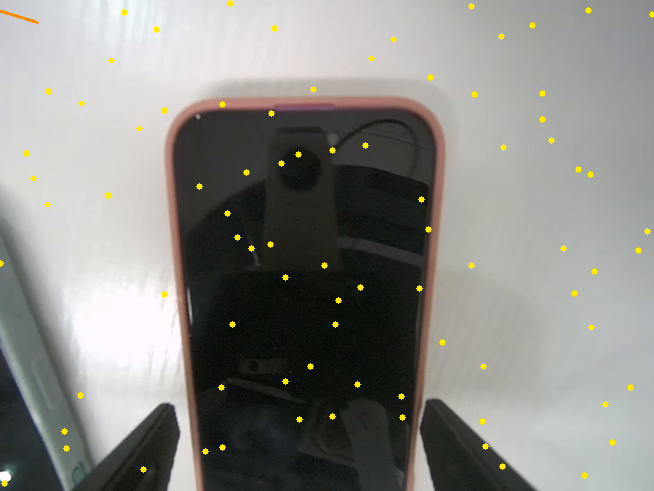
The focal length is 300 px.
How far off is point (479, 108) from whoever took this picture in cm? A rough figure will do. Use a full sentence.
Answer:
The depth of point (479, 108) is 10 centimetres.
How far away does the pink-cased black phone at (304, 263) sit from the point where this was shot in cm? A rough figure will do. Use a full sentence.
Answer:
The range from the camera to the pink-cased black phone at (304, 263) is 9 centimetres.
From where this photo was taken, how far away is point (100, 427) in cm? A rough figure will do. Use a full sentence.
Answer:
The picture puts point (100, 427) at a depth of 10 centimetres.
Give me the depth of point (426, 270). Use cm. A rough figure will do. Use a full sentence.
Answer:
The estimated depth of point (426, 270) from the camera is 9 centimetres.
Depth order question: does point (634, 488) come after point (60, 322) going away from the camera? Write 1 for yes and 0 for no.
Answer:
1
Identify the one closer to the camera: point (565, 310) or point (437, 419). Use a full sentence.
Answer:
Checking point (565, 310) against point (437, 419), the one with less depth is point (437, 419).
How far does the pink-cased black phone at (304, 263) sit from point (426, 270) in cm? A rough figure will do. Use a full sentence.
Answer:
A straight line from point (426, 270) to the pink-cased black phone at (304, 263) would be 4 centimetres long.
